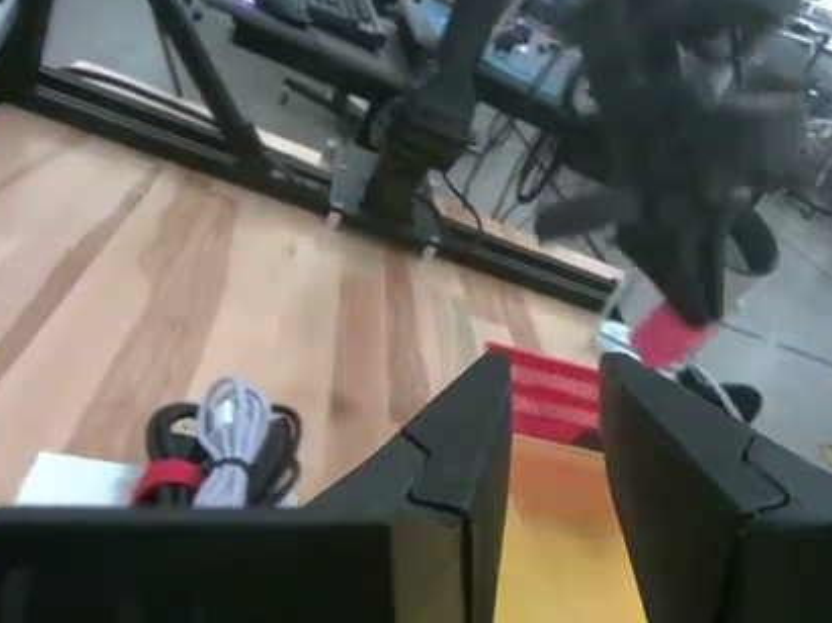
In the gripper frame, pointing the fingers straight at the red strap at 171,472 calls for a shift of 14.7 centimetres left and 12.2 centimetres down.
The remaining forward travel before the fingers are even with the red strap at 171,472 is 13.0 centimetres.
